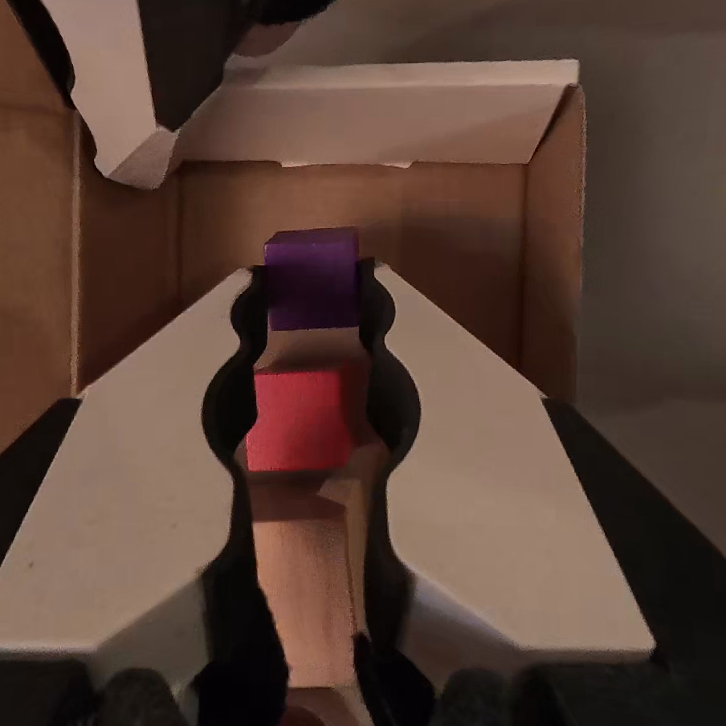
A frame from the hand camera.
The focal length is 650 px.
Operator: I need to know: is pixel (18,593) nearer the camera than pixel (676,248) is?
Robot: Yes.
Operator: I need to know: is pixel (596,612) nearer the camera than pixel (552,254) is?
Robot: Yes.
Operator: I need to know: is pixel (418,162) nearer the camera than pixel (114,99) is?
Robot: No.
